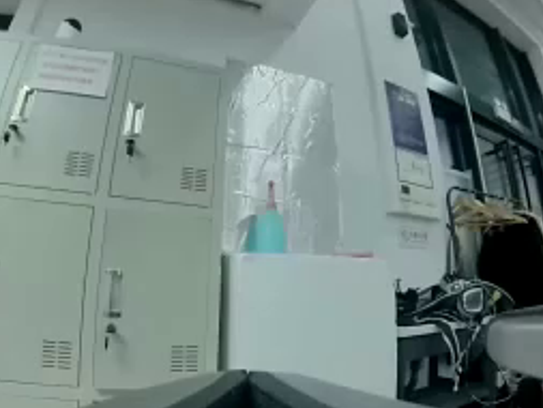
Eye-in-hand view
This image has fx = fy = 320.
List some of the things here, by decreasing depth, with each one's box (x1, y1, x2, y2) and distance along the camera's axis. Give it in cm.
white paper sign: [399, 225, 429, 249]; 165.5 cm
teal bottle: [245, 183, 288, 253]; 87.0 cm
gray metal locker: [109, 58, 219, 206]; 82.2 cm
white paper sign: [28, 45, 114, 97]; 75.9 cm
gray metal locker: [94, 208, 215, 389]; 75.0 cm

